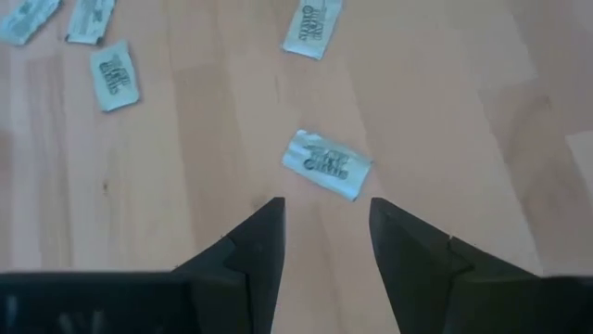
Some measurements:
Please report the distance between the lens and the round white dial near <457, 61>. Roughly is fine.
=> Not found
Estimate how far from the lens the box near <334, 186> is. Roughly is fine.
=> Can't see any box
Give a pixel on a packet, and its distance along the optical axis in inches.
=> <323, 162>, 9 in
